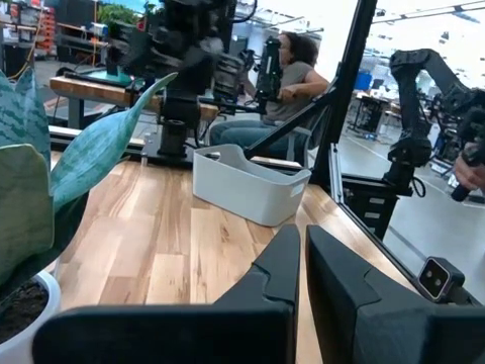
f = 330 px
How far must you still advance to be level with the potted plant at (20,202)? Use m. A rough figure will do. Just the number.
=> 0.07
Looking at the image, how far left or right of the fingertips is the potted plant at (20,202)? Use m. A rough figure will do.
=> left: 0.16
